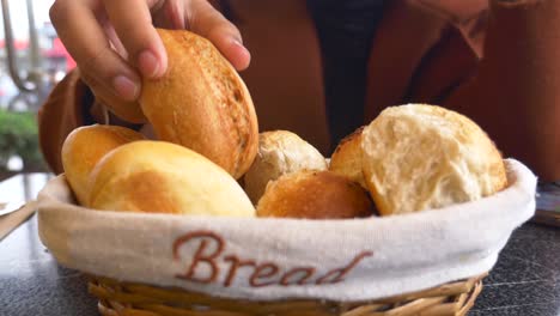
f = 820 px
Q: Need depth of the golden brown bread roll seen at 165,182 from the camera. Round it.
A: 16 inches
